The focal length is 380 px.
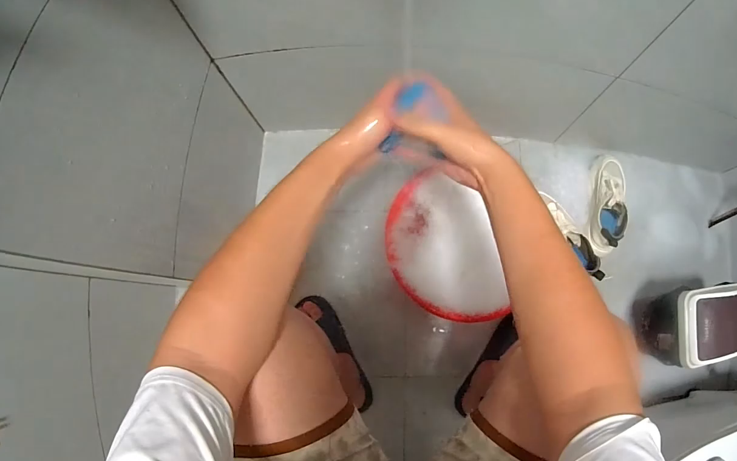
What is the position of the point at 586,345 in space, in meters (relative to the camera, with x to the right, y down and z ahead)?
(0.188, 0.098, 0.275)

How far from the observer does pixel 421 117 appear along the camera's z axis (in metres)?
0.41

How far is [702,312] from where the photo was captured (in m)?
0.54

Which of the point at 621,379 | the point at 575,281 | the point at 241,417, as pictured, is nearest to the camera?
the point at 621,379

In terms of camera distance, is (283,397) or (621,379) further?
(283,397)

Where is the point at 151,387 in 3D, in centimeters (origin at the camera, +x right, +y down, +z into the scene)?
(-18.0, 11.6, 24.5)

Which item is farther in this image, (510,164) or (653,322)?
(653,322)

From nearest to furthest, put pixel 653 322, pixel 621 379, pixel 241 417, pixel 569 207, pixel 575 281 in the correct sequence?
1. pixel 621 379
2. pixel 575 281
3. pixel 241 417
4. pixel 653 322
5. pixel 569 207

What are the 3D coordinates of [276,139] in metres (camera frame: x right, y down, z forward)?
(-0.254, -0.249, 0.982)

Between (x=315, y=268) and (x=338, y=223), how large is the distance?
12.0 cm

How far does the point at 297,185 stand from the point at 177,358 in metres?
0.20

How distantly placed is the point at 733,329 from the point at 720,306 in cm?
7.3

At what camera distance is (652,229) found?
2.728 feet

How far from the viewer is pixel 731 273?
30.47 inches

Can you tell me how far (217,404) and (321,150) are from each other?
26.7 centimetres

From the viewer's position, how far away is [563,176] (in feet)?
2.91

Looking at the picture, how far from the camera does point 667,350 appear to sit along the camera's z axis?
0.62m

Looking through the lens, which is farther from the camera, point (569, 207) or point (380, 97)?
point (569, 207)

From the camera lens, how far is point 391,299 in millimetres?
878

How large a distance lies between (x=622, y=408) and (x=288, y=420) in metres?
0.34

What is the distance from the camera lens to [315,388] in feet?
1.35

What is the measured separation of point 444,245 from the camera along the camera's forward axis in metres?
0.77

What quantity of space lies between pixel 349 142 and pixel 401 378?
0.64 metres
